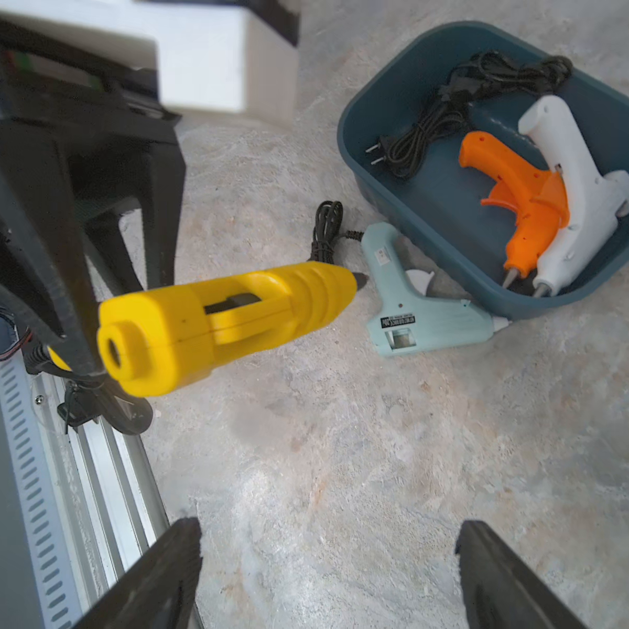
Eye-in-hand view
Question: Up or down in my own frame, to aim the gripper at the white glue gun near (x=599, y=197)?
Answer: up

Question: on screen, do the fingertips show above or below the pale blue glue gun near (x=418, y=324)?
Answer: below

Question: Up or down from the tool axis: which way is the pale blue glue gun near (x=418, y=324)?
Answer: down

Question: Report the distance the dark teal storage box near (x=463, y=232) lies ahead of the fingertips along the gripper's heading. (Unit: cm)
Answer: 27.5 cm

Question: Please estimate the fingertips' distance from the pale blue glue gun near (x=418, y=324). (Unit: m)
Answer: 0.224 m

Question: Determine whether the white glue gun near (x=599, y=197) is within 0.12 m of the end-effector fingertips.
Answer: no

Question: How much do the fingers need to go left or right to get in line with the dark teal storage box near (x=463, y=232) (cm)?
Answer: 12.5 cm to the right

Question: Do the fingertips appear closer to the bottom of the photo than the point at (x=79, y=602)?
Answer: no

